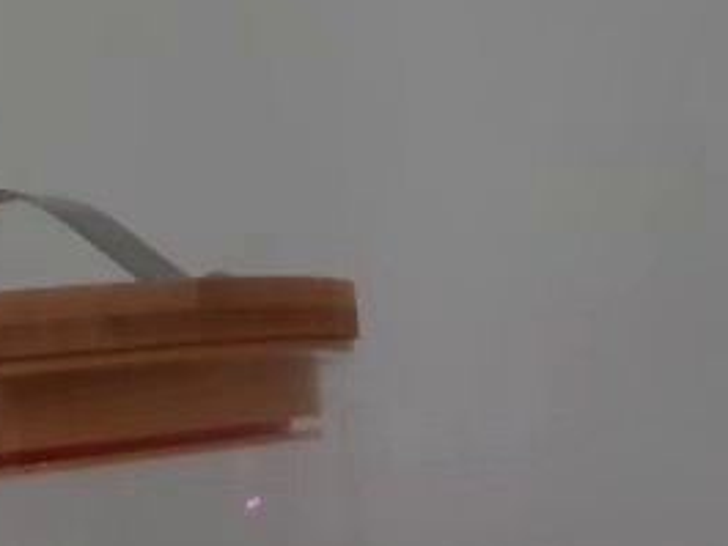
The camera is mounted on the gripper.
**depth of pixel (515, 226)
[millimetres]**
469 millimetres from the camera.

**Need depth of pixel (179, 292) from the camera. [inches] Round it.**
13 inches, roughly.

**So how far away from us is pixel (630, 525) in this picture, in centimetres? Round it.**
45 centimetres or so.

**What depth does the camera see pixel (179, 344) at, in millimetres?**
I'd estimate 326 millimetres.

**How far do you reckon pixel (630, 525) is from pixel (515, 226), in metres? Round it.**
It's about 0.09 metres.

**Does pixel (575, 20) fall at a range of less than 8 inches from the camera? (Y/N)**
N

